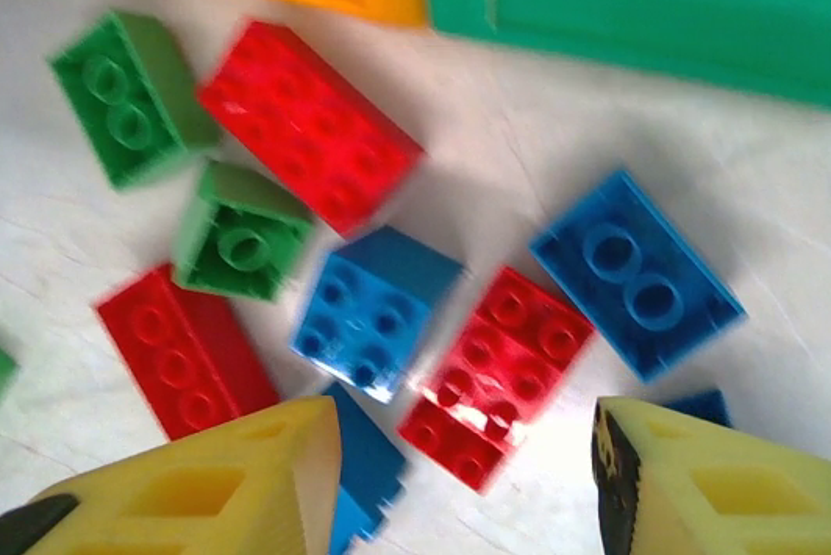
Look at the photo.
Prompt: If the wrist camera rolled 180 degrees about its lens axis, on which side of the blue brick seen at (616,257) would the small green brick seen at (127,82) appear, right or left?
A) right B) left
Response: A

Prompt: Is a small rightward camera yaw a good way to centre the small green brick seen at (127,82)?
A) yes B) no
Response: B

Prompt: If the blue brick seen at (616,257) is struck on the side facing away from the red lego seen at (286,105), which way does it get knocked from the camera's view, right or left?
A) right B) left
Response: B

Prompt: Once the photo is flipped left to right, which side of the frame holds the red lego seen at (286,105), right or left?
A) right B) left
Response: A

